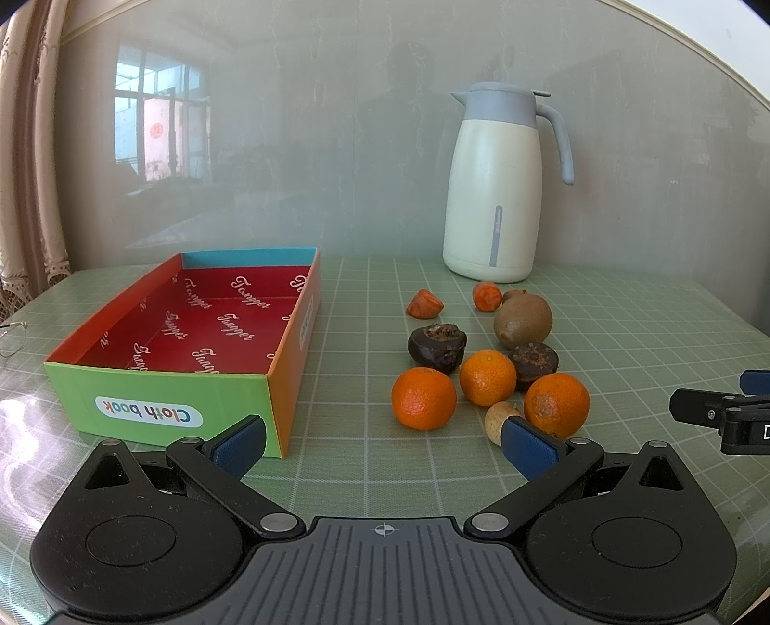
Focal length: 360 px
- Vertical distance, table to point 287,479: 0cm.
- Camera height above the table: 15cm.
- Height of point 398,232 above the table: 3cm.
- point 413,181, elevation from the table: 11cm.
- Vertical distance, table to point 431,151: 16cm.
